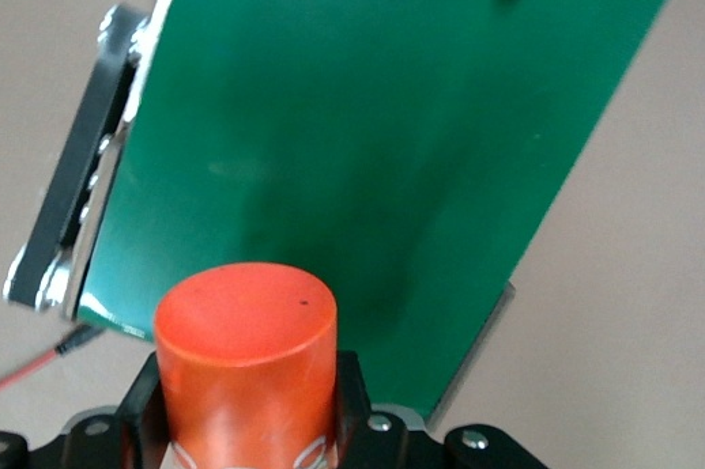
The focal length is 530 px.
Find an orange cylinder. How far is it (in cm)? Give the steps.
Pixel: (248, 329)
Endpoints: (162, 381), (334, 381)
Span in the image = 334 − 162 = 172 px
Physical span ≈ 4.1 cm
Distance from the camera = focal length × physical span ÷ span in the image = 530 × 4.1 ÷ 172 = 12.6 cm
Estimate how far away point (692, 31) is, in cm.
23.6
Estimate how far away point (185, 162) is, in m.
0.188
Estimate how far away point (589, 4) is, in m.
0.166
